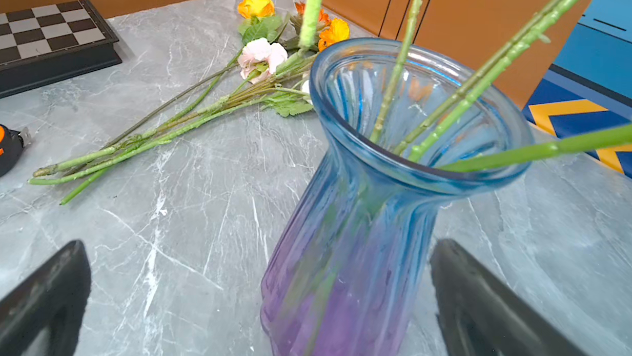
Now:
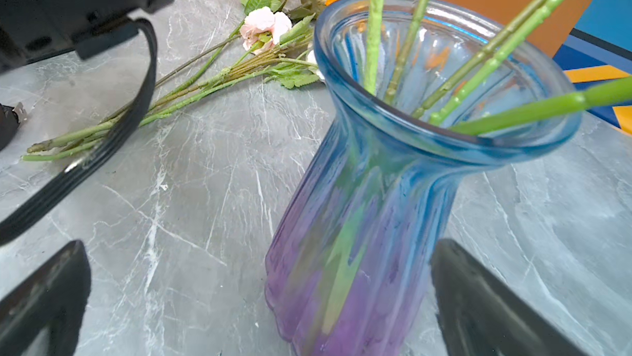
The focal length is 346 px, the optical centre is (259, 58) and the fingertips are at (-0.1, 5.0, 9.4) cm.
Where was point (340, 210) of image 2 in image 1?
[331, 235]
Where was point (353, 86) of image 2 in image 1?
[343, 125]
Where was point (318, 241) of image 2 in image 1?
[310, 265]
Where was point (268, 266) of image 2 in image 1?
[263, 291]
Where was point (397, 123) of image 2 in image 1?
[380, 158]
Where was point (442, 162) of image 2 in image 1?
[419, 192]
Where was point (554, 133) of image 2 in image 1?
[511, 168]
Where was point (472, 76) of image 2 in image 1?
[448, 115]
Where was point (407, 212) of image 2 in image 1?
[392, 236]
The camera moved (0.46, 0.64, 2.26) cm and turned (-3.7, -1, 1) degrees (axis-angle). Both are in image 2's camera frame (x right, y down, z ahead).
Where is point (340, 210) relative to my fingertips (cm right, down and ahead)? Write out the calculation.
In image 1: (331, 235)
Lens distortion: small
With the camera's turn undone = (331, 235) rotated by (3.7, 1, -1) degrees = (338, 207)
Disparity in y = 207 − 210 = -3 px, too small to triangulate
Depth by eye ≈ 17.3 cm
Right of the camera ≈ 4.0 cm
Down from the camera ≈ 7.1 cm
Offset = (right, down, depth) − fingertips = (4.0, 7.1, 17.3) − (-0.1, 5.0, 9.4) = (4.1, 2.1, 7.9) cm
Between the fingers? no
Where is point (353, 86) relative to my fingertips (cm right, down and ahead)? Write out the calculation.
In image 1: (343, 125)
Lens distortion: small, but non-square pixels can throw off triangulation
Depth by eye ≈ 12.6 cm
Right of the camera = (x − centre x) × depth ÷ focal length = (353 − 259) × 12.6 ÷ 346 = 3.4 cm
Down from the camera = (y − centre y) × depth ÷ focal length = (86 − 58) × 12.6 ÷ 346 = 1.0 cm
Offset = (right, down, depth) − fingertips = (3.4, 1.0, 12.6) − (-0.1, 5.0, 9.4) = (3.5, -4.0, 3.2) cm
Between the fingers? no
